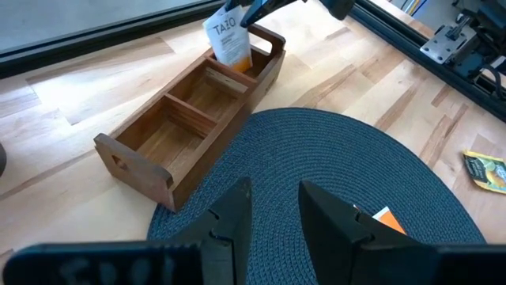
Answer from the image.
How far should the end effector advance along its axis to be level with the wooden tray seen at 190,119? Roughly is fine.
Answer:
167 millimetres
How far is the wooden tray seen at 190,119 laterally from where the fingertips are? Roughly is fine.
Answer:
80 millimetres to the left
